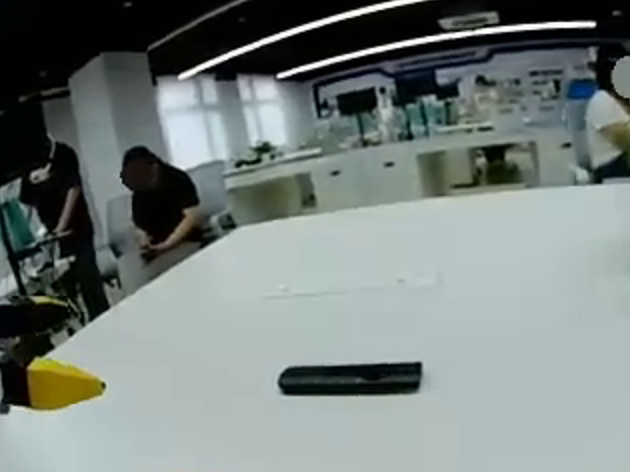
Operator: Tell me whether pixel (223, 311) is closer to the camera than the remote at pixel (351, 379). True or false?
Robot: false
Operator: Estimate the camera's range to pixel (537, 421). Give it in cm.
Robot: roughly 27.9 cm
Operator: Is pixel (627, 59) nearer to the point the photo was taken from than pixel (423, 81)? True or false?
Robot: true
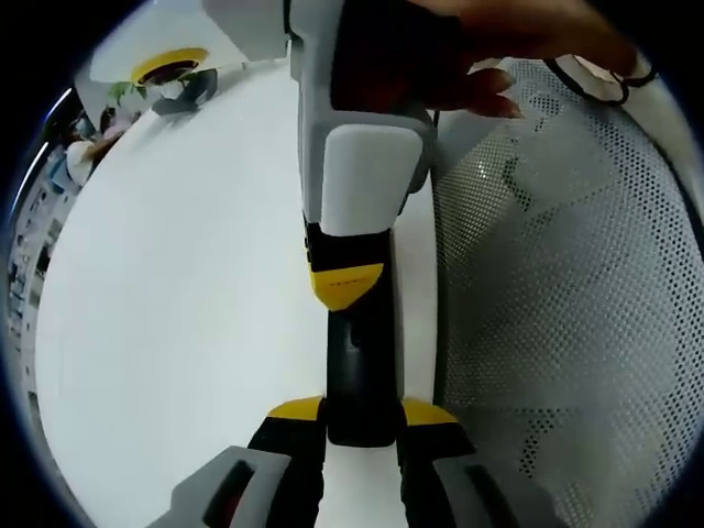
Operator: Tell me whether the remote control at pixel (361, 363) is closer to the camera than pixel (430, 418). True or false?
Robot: false
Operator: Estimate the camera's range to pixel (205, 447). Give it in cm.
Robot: roughly 10.5 cm
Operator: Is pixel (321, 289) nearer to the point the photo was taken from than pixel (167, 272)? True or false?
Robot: true
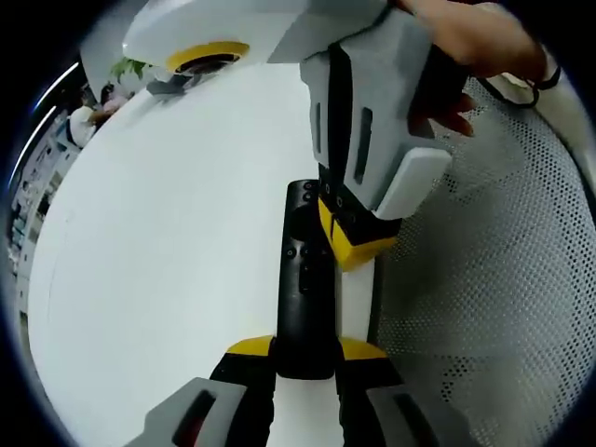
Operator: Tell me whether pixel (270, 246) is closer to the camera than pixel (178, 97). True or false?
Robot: true
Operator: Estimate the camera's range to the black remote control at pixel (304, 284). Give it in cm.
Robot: roughly 12.5 cm
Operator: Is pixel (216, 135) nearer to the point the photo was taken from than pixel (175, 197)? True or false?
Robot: false
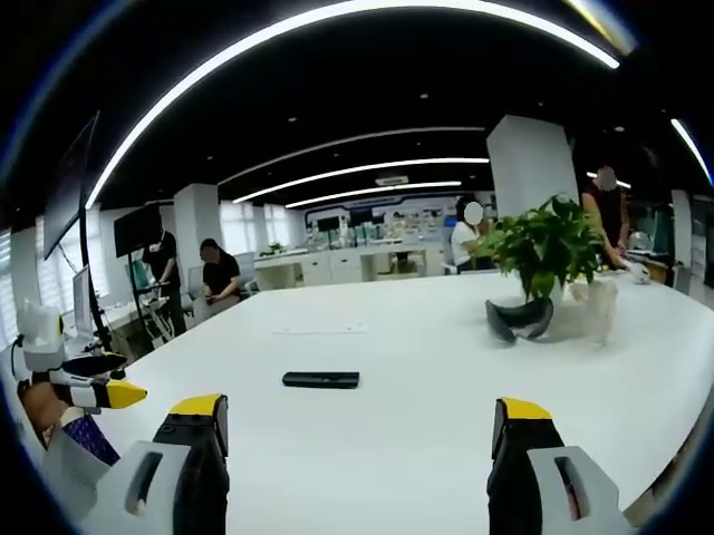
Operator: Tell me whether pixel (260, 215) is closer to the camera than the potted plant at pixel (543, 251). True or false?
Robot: false
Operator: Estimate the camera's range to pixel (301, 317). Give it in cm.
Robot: roughly 79.5 cm
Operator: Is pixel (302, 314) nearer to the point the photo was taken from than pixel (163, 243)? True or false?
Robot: true
